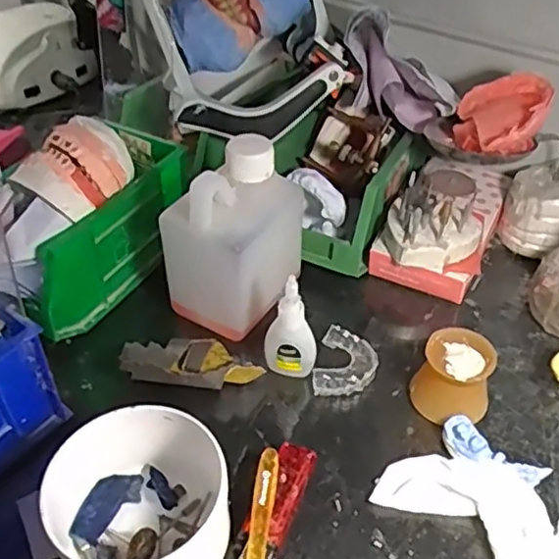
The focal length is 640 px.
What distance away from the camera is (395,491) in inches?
15.09

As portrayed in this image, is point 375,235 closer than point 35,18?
Yes

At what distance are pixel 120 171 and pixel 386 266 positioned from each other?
0.713ft

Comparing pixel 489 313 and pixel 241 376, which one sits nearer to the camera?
pixel 241 376

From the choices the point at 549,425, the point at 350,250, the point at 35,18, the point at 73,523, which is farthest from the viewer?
the point at 35,18

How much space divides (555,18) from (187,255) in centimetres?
37.0

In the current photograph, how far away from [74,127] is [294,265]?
188 millimetres

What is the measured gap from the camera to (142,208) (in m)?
0.491

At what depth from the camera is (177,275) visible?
45.7cm

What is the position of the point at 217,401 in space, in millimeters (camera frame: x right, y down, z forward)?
(-43, 85, 447)

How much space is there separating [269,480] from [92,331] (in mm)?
191

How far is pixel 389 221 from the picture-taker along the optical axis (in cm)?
50.1

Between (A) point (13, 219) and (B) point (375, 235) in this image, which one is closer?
(A) point (13, 219)

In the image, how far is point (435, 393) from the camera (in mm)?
432

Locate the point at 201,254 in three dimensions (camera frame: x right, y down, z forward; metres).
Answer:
(-0.053, -0.017, 0.434)

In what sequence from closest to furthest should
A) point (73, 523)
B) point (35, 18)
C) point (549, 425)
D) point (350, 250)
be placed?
point (73, 523)
point (549, 425)
point (350, 250)
point (35, 18)

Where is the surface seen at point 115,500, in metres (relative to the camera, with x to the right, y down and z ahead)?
(-0.095, 0.129, 0.372)

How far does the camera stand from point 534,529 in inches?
14.16

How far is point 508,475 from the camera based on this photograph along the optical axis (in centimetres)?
38.0

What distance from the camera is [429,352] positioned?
416 millimetres

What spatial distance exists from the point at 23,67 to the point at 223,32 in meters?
0.305

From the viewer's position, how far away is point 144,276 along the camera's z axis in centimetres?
52.1

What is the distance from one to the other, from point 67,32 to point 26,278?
40.0cm
